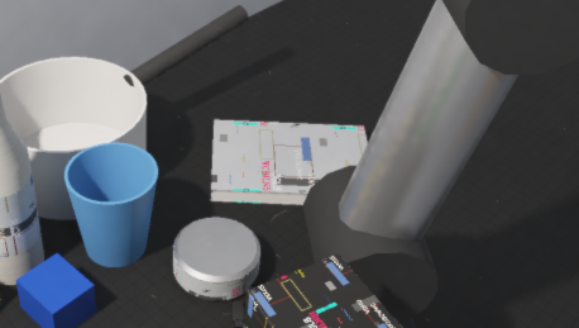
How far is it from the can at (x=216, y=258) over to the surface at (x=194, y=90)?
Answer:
roughly 32.5 cm
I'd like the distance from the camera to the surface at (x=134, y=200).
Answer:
Maybe 69.7 cm.
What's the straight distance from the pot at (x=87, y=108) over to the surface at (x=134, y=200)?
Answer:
Looks like 25.3 cm.
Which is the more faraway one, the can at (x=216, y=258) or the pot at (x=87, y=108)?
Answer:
That's the pot.
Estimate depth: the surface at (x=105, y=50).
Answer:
That's 133.0 cm.
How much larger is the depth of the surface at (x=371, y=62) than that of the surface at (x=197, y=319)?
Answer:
The surface at (x=371, y=62) is farther by 36.1 cm.
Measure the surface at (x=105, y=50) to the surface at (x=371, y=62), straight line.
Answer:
Around 50.2 cm, point to point.
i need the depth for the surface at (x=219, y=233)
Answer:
Estimated at 76.3 cm.
